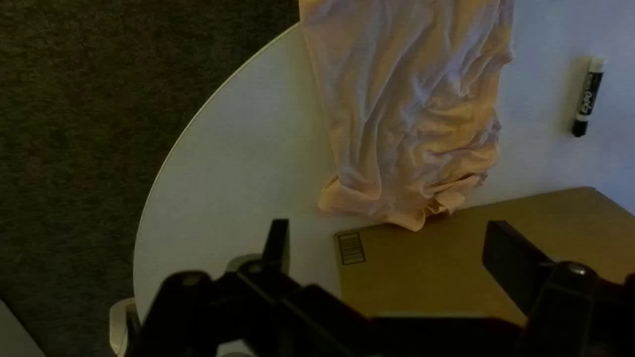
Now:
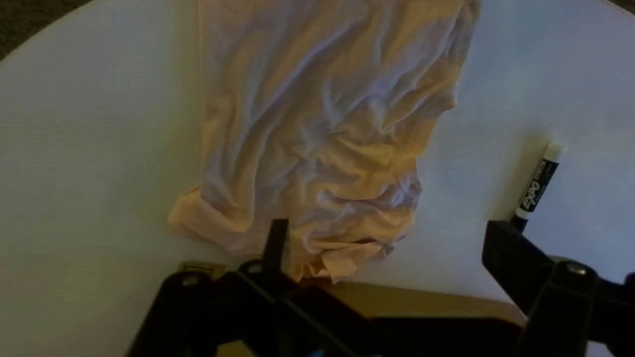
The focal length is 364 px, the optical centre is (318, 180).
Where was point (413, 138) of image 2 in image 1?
[485, 91]
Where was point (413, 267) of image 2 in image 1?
[506, 184]
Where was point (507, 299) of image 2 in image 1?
[585, 185]
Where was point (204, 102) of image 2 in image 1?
[328, 118]
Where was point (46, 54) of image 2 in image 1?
[211, 122]
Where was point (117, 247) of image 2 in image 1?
hidden
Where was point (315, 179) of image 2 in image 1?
[419, 145]
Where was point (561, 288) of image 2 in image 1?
on the gripper
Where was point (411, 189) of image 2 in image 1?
[493, 128]
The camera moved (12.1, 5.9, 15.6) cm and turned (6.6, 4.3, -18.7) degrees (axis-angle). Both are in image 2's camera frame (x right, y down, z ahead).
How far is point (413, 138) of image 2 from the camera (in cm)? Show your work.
Match in image 1: (485, 91)
Lens distortion: small
Corrected for the turn = (485, 91) rotated by (-6.6, -4.3, 18.7) degrees = (464, 187)
Shift in x = 464 - 413 = 51 px
Pixels from centre = 464 - 318 = 146 px
Depth = (focal length * move right - pixels from centre * move ahead) / shift = (364 * 12.1 - 146 * 15.6) / 51 = (4404.4 - 2277.6) / 51 = 2126.8 / 51 = 41.7 cm
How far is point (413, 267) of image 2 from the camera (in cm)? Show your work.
Match in image 1: (506, 184)
Lens distortion: small
Corrected for the turn = (506, 184) rotated by (-6.6, -4.3, 18.7) degrees = (458, 280)
Shift in x = 458 - 413 = 45 px
Pixels from centre = 458 - 318 = 140 px
Depth = (focal length * move right - pixels from centre * move ahead) / shift = (364 * 12.1 - 140 * 15.6) / 45 = (4404.4 - 2184) / 45 = 2220.4 / 45 = 49.3 cm
